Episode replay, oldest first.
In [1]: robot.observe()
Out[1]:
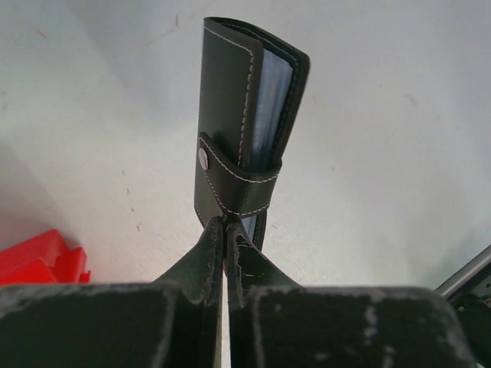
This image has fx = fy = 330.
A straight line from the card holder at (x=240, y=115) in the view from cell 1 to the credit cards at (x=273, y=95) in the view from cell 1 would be 1.4 centimeters long.
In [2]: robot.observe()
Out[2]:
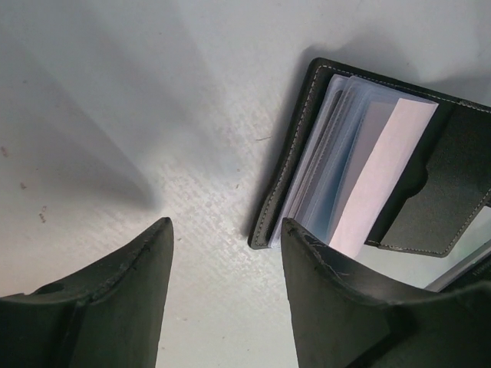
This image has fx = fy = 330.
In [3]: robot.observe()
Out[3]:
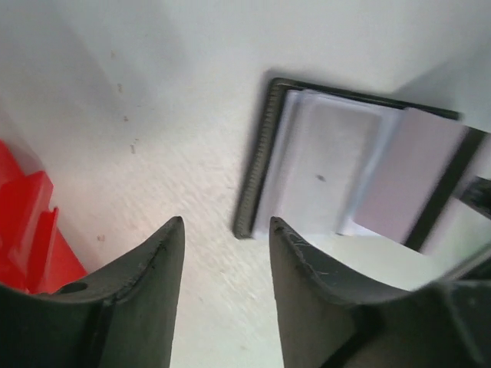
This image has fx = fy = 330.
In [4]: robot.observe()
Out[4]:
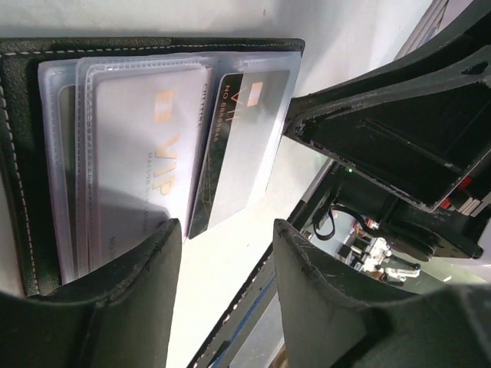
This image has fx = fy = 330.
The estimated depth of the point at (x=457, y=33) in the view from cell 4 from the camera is 17.1 centimeters.
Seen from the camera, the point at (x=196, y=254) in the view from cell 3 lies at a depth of 21.7 centimeters.
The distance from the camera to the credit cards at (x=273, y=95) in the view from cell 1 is 11.4 centimeters.
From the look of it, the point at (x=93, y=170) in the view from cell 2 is 13.2 centimeters from the camera.
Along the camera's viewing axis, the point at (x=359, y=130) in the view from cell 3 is 22.3 centimeters out.
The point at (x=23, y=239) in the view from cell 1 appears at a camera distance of 22.8 centimeters.
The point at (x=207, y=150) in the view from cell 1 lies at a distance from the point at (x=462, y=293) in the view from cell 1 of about 42.0 centimeters.
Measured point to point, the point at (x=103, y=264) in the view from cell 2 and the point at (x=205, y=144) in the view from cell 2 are 7.4 centimeters apart.
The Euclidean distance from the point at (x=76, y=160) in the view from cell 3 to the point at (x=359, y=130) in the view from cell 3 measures 17.3 centimeters.
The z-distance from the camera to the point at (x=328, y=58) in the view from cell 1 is 27.5 centimeters.
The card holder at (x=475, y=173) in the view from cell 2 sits 20.7 centimeters from the camera.
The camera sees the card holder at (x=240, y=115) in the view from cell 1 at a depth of 12.0 centimeters.
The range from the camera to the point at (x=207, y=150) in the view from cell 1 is 14.0 centimeters.
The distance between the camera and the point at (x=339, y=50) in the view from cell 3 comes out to 19.3 centimeters.
